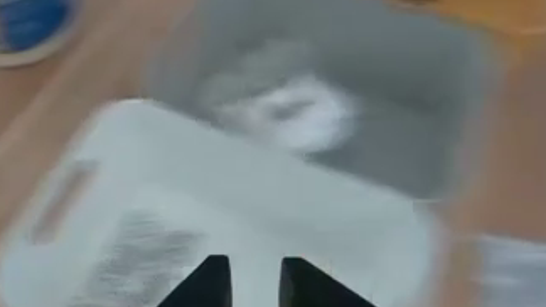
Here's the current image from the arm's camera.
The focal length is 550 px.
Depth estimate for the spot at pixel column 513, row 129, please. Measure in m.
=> Depth: 0.434 m.
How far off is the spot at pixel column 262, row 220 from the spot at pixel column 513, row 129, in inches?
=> Around 8.3 in, point to point.
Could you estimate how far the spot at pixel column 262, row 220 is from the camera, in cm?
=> I'd say 35.4 cm.
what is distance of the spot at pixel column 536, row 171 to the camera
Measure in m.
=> The camera is 0.414 m from the spot at pixel column 536, row 171.
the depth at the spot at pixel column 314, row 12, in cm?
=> 39.2 cm, roughly.
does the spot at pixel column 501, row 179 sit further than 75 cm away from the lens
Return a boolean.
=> false
